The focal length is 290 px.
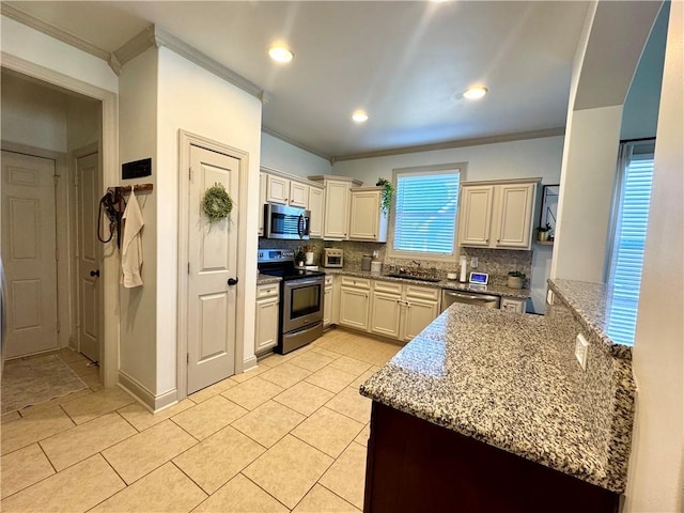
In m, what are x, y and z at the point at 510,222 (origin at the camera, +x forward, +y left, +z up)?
(3.50, -2.00, 0.40)

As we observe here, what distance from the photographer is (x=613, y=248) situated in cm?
297

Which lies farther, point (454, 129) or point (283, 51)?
point (454, 129)

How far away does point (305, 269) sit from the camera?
4176 mm

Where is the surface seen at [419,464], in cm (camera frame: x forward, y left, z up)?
(90, -24, -63)

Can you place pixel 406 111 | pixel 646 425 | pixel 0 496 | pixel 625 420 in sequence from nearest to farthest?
pixel 646 425 → pixel 625 420 → pixel 0 496 → pixel 406 111

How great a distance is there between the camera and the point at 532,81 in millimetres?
2453

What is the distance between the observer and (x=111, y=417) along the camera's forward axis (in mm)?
2180

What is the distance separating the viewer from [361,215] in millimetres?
4551

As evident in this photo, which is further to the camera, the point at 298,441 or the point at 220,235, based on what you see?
the point at 220,235

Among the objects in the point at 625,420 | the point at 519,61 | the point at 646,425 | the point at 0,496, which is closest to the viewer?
the point at 646,425

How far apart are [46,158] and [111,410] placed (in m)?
2.70

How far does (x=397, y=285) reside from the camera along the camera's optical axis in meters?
3.91

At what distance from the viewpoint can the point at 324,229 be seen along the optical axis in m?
4.57

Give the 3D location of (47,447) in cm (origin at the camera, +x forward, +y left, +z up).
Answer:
(186, 186, -120)

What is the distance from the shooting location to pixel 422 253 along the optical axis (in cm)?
439

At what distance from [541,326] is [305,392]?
1.94 metres

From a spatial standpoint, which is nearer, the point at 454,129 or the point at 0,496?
the point at 0,496

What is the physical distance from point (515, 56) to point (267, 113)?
2.50 meters

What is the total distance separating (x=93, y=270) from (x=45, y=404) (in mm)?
1217

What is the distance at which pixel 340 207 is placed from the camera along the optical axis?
15.1 feet

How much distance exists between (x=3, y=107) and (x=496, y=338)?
15.0 ft

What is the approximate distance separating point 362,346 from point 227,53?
3.37 m
